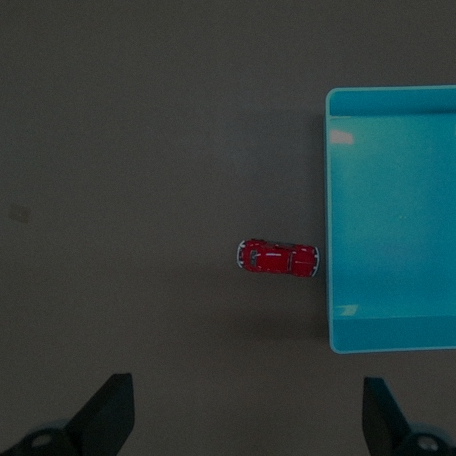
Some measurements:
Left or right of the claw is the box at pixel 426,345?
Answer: My answer: right.
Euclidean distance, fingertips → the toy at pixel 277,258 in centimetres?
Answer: 37.0 centimetres in a straight line.
